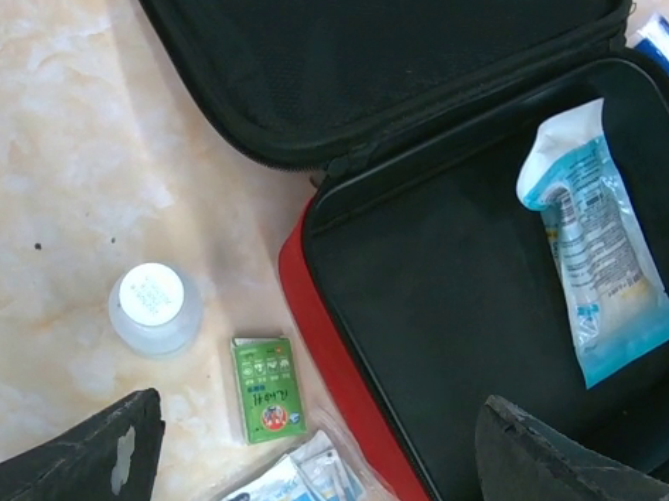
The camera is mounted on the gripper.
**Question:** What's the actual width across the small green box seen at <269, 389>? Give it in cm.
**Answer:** I'd estimate 3.5 cm.

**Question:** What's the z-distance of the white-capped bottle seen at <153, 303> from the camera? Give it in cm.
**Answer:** 27.3 cm or so.

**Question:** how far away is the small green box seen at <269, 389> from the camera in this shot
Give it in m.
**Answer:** About 0.359 m.

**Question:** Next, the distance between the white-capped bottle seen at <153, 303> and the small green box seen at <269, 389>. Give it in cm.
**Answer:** I'd say 10.8 cm.

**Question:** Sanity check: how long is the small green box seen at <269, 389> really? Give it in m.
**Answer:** I'd say 0.060 m.

